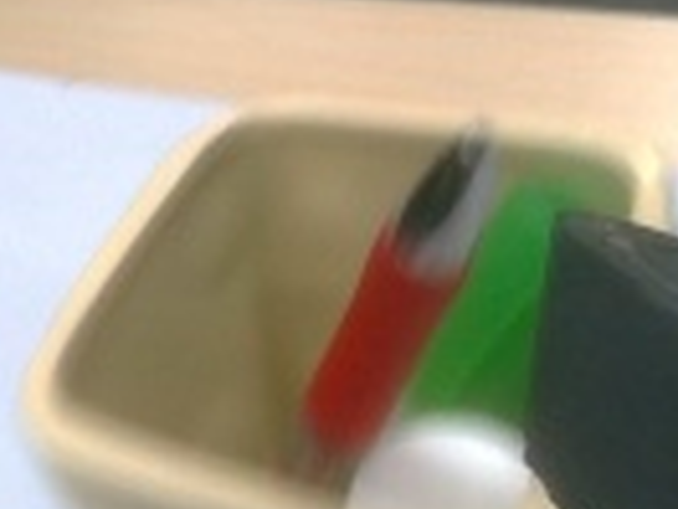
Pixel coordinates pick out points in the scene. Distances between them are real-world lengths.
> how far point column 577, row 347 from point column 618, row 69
32.4 cm
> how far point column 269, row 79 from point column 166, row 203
25.2 cm
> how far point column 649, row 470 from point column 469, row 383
9.4 cm
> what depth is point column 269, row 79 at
43.8 cm
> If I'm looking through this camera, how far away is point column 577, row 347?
10.0 cm
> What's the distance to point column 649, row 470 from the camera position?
9.2 cm
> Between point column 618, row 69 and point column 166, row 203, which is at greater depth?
point column 618, row 69
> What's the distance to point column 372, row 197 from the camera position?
21.0 cm
